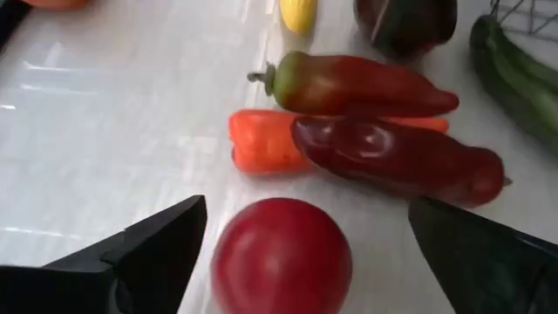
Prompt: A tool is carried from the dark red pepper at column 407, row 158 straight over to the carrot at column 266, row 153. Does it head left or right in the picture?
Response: left

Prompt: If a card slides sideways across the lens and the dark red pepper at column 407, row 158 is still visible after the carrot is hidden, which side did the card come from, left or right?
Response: left

